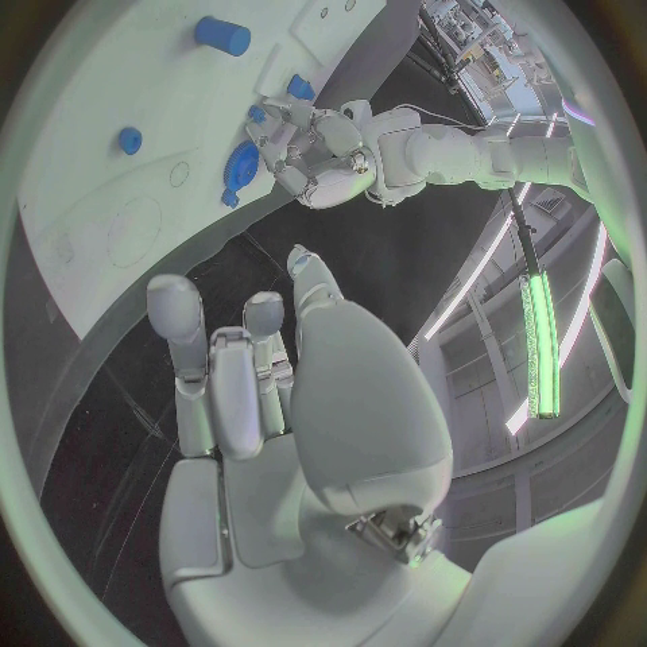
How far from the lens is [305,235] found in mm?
878

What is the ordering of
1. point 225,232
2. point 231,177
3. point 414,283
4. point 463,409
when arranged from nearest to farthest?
1. point 231,177
2. point 225,232
3. point 414,283
4. point 463,409

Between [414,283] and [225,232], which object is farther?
[414,283]

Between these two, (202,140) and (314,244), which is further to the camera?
(314,244)

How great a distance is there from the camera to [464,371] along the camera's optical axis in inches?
84.18

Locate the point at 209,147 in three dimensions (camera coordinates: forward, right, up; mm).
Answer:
(141, -116, 152)

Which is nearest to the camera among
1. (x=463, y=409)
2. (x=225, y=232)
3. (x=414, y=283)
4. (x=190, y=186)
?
(x=190, y=186)

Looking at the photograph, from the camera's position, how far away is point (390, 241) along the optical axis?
0.88m

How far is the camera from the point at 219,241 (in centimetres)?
30.4

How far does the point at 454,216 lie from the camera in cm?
74.3

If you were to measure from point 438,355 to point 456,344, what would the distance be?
0.38 metres

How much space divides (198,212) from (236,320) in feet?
1.89

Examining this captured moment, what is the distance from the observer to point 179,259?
0.22 metres

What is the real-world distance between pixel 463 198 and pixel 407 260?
42.5cm

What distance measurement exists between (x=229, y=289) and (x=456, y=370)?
118.10 inches

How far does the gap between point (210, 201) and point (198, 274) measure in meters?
0.48

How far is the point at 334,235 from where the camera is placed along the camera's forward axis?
87.5 cm

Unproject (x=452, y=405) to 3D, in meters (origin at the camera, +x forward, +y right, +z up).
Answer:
(2.064, 1.901, -0.924)

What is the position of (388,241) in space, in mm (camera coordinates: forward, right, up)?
(877, 374, 341)

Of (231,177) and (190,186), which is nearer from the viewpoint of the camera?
(190,186)

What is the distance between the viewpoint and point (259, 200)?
0.35m

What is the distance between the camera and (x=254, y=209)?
36.0 cm

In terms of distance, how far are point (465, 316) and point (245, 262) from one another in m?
2.96
